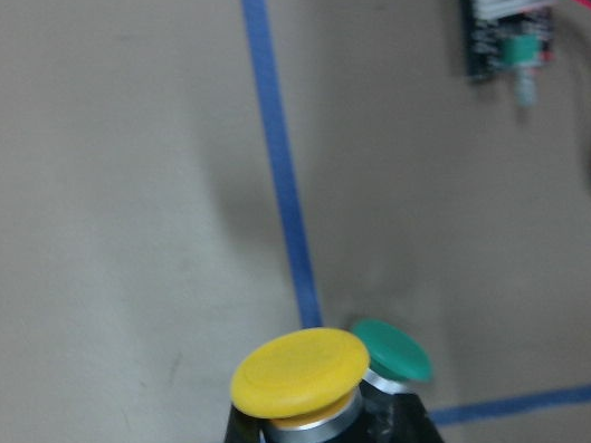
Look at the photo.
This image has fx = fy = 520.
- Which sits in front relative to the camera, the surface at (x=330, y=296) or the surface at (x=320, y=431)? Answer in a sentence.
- That's the surface at (x=320, y=431).
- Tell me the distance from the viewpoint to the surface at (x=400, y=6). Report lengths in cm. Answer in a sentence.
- The surface at (x=400, y=6) sits about 22.0 cm away.
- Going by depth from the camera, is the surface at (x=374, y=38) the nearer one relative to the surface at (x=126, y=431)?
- yes
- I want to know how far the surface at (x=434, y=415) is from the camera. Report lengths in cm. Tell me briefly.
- About 25.2 cm.
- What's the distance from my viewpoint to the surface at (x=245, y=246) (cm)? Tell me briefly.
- Estimated at 24.0 cm.
